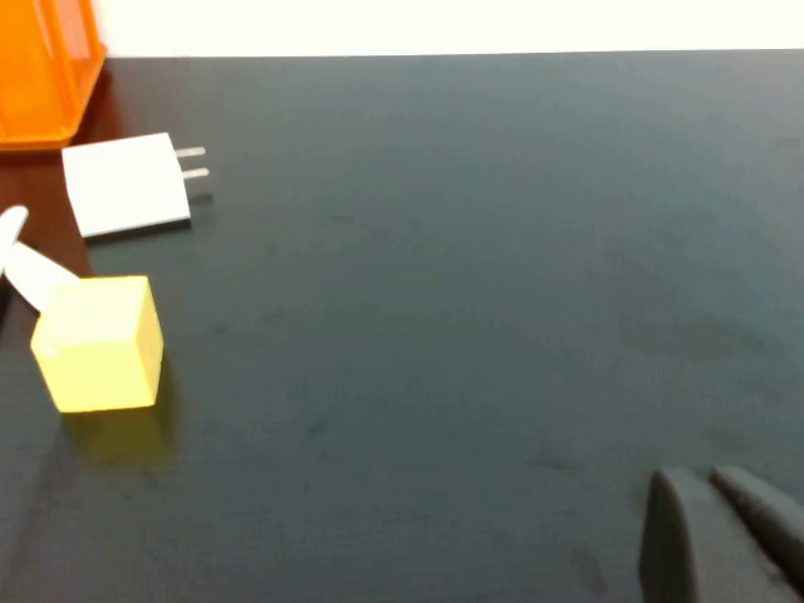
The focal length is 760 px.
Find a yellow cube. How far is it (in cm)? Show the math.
Pixel: (96, 342)
Opposite edges: (91, 279), (102, 409)
Span in pixels = sqrt((102 - 91)^2 + (409 - 279)^2) = 130 px
Real span ≈ 4.9 cm
Distance from the camera = focal length * real span / span in pixels = 760 * 4.9 / 130 = 28.6 cm
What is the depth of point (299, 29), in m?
0.521
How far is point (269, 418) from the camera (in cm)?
28.6
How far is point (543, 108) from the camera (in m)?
0.485
